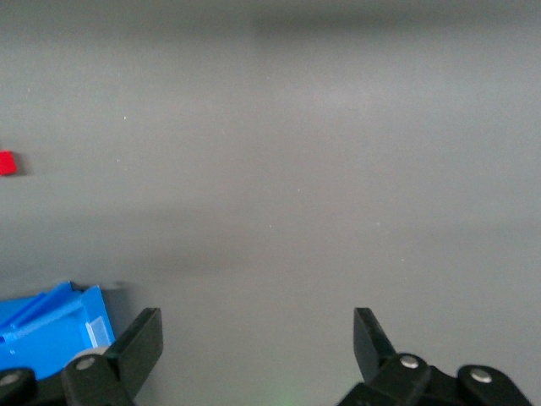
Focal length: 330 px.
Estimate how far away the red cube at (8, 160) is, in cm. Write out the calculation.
Actual span ≈ 3.8 cm
Edges: (8, 150), (8, 174)
Apparent span = 174 - 150 = 24 px
Distance = focal length * actual span / apparent span = 330 * 3.8 / 24 = 52.2 cm
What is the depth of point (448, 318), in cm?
62.8
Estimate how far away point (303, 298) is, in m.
0.60
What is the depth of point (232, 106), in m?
0.52
